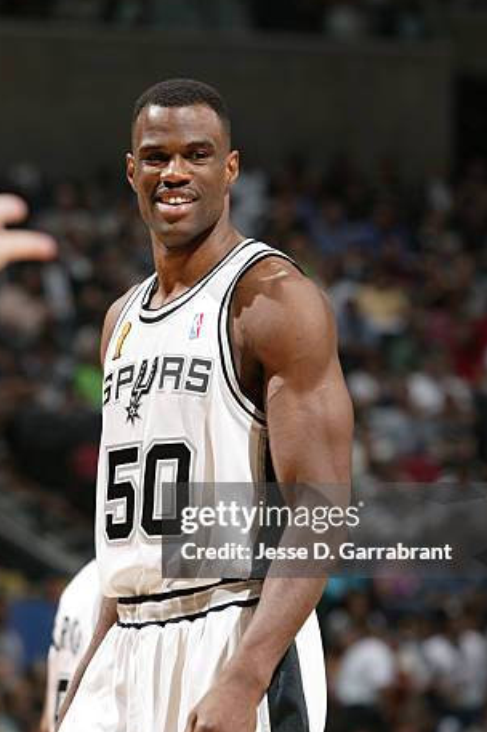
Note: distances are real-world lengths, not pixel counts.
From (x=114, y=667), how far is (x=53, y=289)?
18142 mm

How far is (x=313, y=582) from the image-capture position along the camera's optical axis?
6189 millimetres

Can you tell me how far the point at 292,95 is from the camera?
3170 cm

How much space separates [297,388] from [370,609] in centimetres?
1430

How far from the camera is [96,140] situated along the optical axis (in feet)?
100.0

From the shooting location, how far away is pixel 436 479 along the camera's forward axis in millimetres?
22267

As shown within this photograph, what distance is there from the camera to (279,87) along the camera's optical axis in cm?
3155

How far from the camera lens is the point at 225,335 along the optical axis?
659 centimetres

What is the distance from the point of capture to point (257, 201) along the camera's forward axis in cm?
2883

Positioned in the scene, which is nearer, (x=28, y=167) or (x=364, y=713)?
(x=364, y=713)

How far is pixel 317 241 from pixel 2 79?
12.2 feet

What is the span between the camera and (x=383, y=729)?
18.7 metres

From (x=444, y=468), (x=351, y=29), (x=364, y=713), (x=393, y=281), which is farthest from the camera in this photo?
(x=351, y=29)

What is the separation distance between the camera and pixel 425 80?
32.2m

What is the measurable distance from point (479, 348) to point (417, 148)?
640 centimetres

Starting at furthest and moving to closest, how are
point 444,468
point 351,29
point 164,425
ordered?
point 351,29, point 444,468, point 164,425

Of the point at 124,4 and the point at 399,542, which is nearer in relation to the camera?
the point at 399,542

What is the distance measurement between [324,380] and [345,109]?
2574cm

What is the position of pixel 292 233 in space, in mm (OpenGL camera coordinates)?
(416, 1131, -27323)

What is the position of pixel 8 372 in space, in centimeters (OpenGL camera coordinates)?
(-166, -5, -2265)

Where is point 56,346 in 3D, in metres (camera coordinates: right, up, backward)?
(-1.36, 0.14, -23.43)

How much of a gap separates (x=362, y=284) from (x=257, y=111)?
5.21 metres

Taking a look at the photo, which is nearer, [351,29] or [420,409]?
[420,409]
